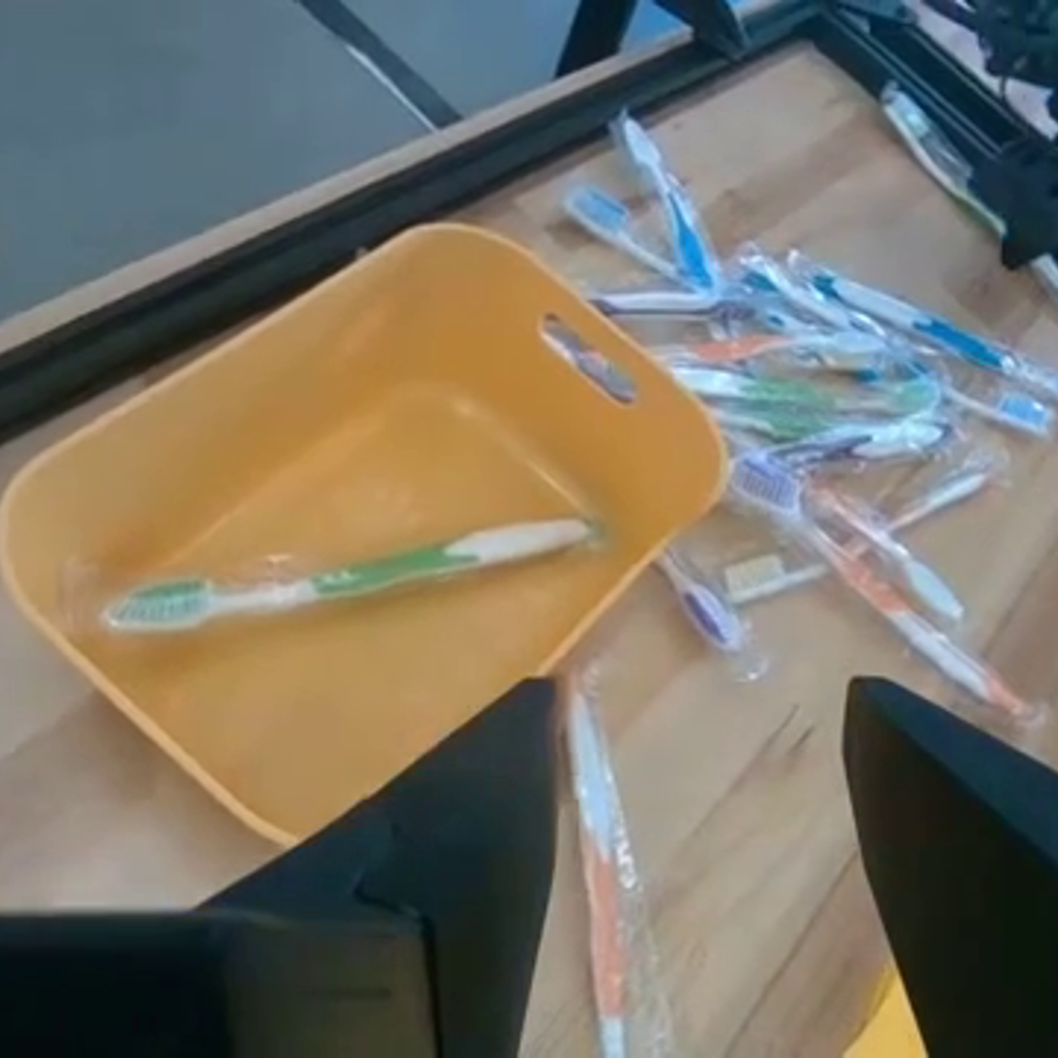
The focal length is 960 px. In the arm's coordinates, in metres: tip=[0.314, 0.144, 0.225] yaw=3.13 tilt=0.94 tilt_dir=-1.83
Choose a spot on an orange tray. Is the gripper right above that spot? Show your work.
Orange tray: at (386, 424)
Spot straight below the gripper: (431, 968)
Offset right in the picture ~ -0.041 m
Offset up in the picture ~ 0.201 m
Picture right, in the arm's axes = (cos(yaw), sin(yaw)) = (cos(3.13), sin(3.13)) = (-1.000, 0.012)
Picture up, in the arm's axes = (-sin(yaw), cos(yaw)) = (-0.012, -1.000)
Move = offset right * picture right + offset up * picture up = -0.041 * (-1.000, 0.012) + 0.201 * (-0.012, -1.000) = (0.039, -0.201) m
Target = tip + move = (0.314, 0.144) + (0.039, -0.201) = (0.353, -0.057) m
Distance to move = sqrt(0.039**2 + (-0.201)**2) = 0.205 m
Lined up (within 0.02 m)? 0.205 >= 0.02, so no
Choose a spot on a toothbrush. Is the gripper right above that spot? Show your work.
Toothbrush: at (171, 603)
Spot straight below the gripper: (431, 968)
Offset right in the picture ~ -0.097 m
Offset up in the picture ~ 0.098 m
Picture right, in the arm's axes = (cos(yaw), sin(yaw)) = (cos(3.13), sin(3.13)) = (-1.000, 0.012)
Picture up, in the arm's axes = (-sin(yaw), cos(yaw)) = (-0.012, -1.000)
Move = offset right * picture right + offset up * picture up = -0.097 * (-1.000, 0.012) + 0.098 * (-0.012, -1.000) = (0.096, -0.099) m
Target = tip + move = (0.314, 0.144) + (0.096, -0.099) = (0.410, 0.045) m
Distance to move = sqrt(0.096**2 + (-0.099)**2) = 0.138 m
Lined up (within 0.02 m)? 0.138 >= 0.02, so no
